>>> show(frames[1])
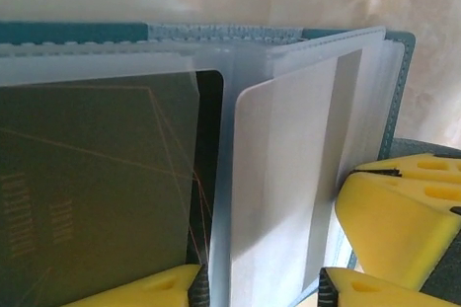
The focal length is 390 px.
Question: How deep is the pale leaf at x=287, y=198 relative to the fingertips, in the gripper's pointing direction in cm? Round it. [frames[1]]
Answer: 2 cm.

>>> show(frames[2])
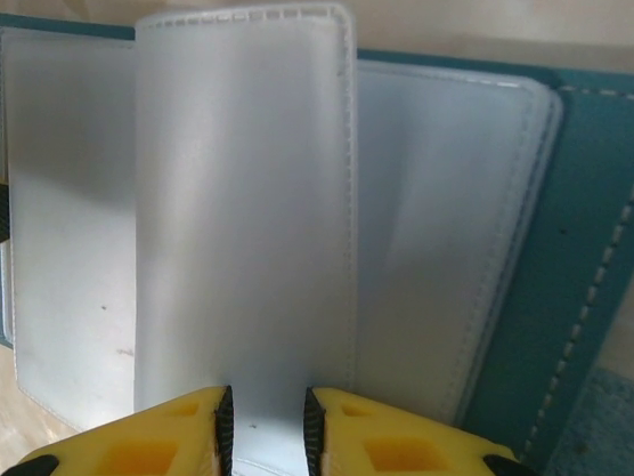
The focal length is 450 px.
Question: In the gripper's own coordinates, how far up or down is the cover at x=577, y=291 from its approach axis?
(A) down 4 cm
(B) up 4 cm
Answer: B

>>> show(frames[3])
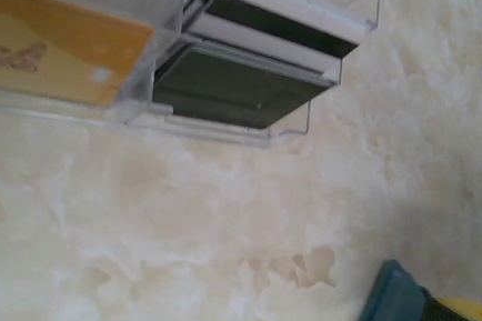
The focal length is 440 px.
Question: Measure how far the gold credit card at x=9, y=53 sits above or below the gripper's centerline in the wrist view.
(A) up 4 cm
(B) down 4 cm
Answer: A

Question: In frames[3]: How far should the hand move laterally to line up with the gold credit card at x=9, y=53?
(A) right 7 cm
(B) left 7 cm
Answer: B

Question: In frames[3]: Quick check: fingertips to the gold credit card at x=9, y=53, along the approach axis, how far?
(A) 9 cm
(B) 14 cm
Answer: A

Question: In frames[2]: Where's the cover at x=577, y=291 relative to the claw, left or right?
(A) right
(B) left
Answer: A

